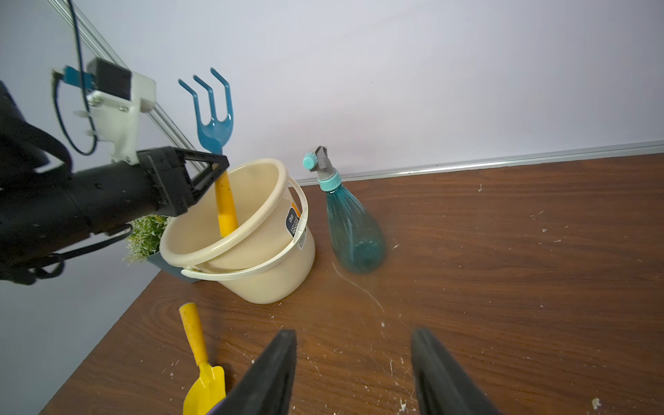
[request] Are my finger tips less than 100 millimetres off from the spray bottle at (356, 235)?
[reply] no
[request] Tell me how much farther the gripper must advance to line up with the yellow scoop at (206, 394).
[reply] about 13.9 centimetres
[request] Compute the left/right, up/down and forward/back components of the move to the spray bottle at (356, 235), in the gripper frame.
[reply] right: 1.9 centimetres; down: 11.4 centimetres; forward: 25.1 centimetres
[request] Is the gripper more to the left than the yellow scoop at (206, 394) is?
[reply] no
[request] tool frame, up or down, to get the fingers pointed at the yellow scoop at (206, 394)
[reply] down
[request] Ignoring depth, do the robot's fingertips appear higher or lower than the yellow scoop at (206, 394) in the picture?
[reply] higher
